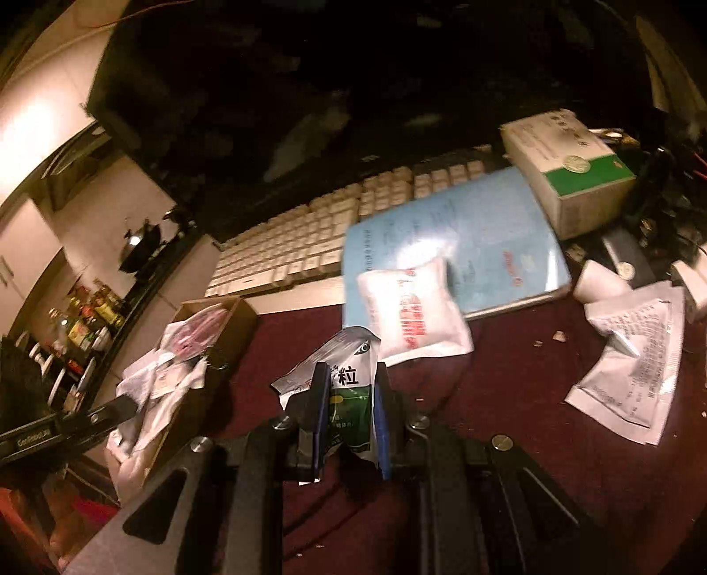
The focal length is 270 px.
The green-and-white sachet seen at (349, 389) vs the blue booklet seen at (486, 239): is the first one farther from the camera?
No
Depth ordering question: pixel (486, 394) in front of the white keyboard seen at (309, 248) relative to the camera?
Yes
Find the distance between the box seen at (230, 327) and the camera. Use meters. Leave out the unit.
0.274
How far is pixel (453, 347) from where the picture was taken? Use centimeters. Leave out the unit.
15.7
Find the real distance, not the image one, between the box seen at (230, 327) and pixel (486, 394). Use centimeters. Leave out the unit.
25.1
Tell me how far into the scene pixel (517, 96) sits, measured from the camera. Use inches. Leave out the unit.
6.4
